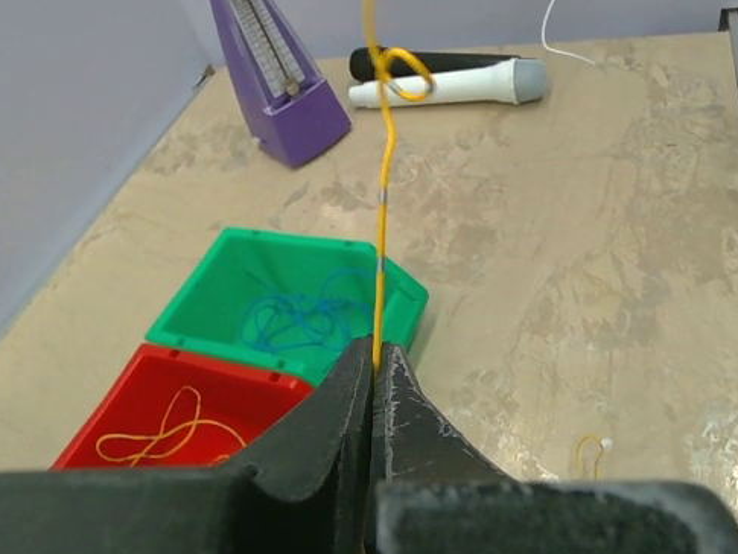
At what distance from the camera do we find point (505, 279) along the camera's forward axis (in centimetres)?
49.7

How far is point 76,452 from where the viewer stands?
40.7 centimetres

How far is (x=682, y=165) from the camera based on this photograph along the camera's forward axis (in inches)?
20.66

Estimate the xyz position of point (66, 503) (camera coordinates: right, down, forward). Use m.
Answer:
(-0.017, 0.013, 0.035)

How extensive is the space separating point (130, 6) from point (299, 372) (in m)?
0.653

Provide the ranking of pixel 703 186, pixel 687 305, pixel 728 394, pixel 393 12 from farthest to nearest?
pixel 393 12, pixel 703 186, pixel 687 305, pixel 728 394

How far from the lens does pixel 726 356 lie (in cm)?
39.9

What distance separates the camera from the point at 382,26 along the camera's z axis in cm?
80.7

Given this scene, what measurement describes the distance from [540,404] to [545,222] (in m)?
0.181

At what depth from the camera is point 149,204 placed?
0.721m

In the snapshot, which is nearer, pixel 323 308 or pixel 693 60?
pixel 323 308

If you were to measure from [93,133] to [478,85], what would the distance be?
1.596 ft

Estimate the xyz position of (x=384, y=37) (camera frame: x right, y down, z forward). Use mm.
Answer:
(22, -335, 818)

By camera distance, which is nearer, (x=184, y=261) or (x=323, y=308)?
(x=323, y=308)

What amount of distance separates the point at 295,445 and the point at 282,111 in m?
0.598

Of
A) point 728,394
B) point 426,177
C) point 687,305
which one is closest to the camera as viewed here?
point 728,394

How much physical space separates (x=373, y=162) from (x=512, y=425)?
1.136 feet

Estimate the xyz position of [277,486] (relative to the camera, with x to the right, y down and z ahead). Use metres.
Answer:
(-0.010, 0.023, 0.068)

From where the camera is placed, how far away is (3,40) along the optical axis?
0.660m

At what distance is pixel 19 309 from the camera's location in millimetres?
662

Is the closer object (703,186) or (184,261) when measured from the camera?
(703,186)

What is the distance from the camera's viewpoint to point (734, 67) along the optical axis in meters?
0.593

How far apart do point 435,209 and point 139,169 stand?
1.388ft
